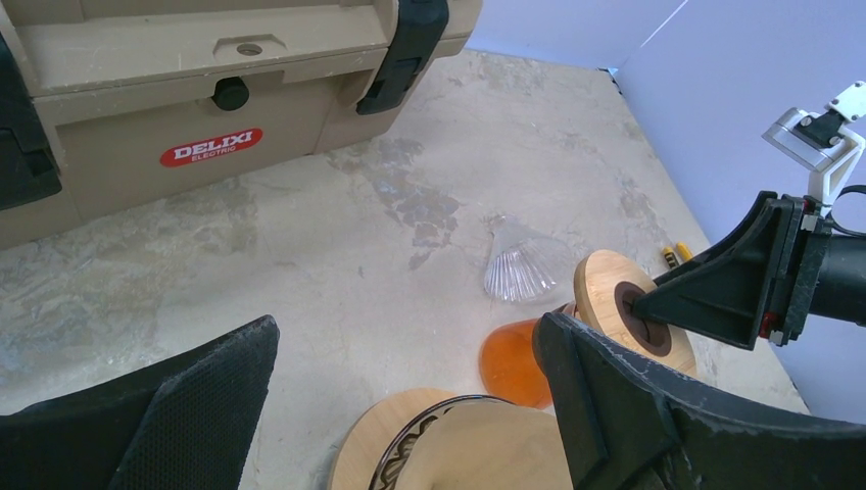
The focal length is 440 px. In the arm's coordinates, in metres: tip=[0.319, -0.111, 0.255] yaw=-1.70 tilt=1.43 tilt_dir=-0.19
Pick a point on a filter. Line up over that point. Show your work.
Filter: pixel (530, 264)
Where the gripper would land: (293, 434)
Gap right in the picture ≈ 0.241 m
Gap up in the picture ≈ 0.209 m
Picture right, in the arm's axes = (cos(yaw), sin(yaw)) = (cos(-1.70), sin(-1.70)) = (-0.129, -0.992)
Picture up, in the arm's axes = (-sin(yaw), cos(yaw)) = (0.992, -0.129)
Move = gap right * picture right + gap up * picture up = 0.241 * (-0.129, -0.992) + 0.209 * (0.992, -0.129) = (0.176, -0.266) m
New position = tip + move = (0.319, -0.111) + (0.176, -0.266) = (0.495, -0.377) m
Distance to move = sqrt(0.176^2 + (-0.266)^2) = 0.319 m
Already lined up (within 0.02 m)? 0.319 >= 0.02, so no
